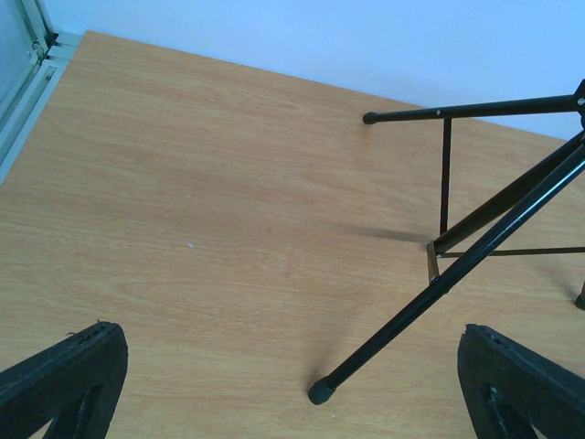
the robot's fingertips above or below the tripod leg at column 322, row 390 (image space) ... Above
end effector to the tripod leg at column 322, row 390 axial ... 15 cm
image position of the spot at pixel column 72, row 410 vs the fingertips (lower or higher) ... Lower
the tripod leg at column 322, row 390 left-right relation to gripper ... Right
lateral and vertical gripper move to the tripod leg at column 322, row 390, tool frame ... Right 3 cm; down 21 cm
